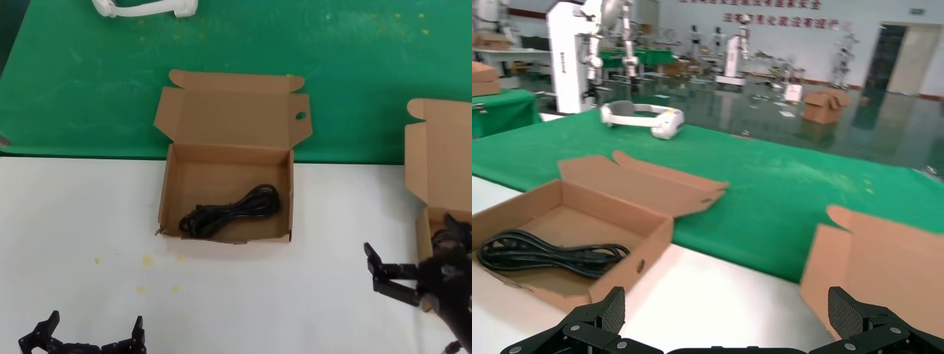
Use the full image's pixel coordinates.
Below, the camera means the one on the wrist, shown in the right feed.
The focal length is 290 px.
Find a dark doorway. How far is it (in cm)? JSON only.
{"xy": [888, 55], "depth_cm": 510.8}
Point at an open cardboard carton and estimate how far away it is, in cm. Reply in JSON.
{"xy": [825, 105], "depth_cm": 335.2}
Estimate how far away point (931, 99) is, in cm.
521.7
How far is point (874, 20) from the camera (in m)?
5.00
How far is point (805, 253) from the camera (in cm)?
45.9
